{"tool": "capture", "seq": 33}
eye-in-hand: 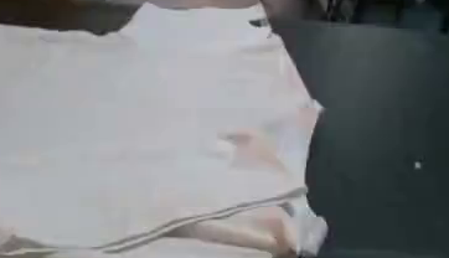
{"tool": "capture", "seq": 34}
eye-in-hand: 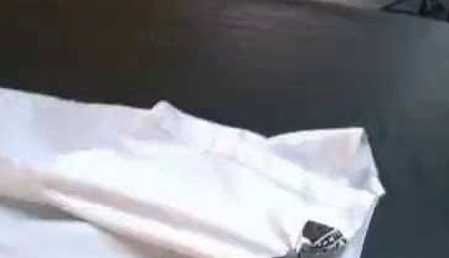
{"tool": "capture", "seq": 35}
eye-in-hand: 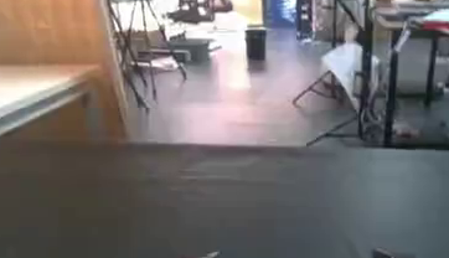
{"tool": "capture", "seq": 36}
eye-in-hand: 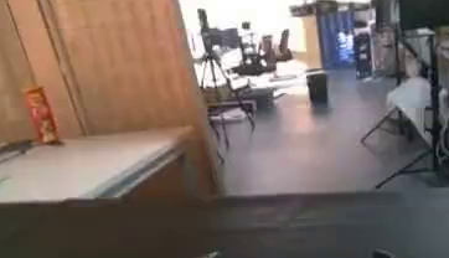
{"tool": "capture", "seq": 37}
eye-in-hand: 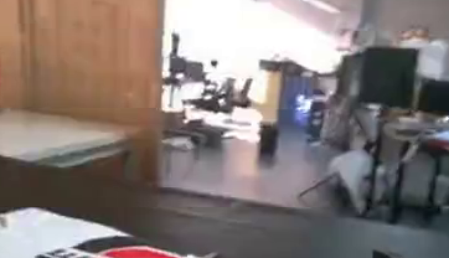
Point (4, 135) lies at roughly 107.9 centimetres from the camera.
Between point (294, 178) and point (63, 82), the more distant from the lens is point (294, 178).
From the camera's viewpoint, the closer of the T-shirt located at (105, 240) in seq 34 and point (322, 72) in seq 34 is the T-shirt located at (105, 240) in seq 34.
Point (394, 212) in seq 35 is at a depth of 41.4 centimetres.
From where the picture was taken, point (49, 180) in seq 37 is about 74.4 centimetres away.
